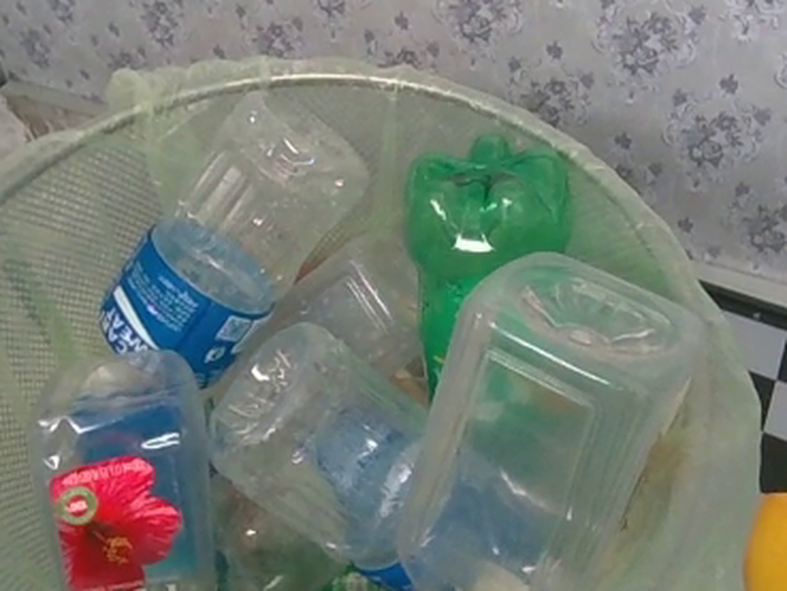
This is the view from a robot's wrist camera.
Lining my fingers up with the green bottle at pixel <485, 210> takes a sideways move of 5.2 centimeters right.
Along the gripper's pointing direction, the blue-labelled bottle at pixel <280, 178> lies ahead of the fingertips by 22.4 centimeters.
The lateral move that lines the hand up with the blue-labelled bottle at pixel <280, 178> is 1.9 centimeters left.
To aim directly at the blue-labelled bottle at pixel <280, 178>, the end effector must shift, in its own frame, down.
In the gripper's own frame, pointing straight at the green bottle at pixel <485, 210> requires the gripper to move down.
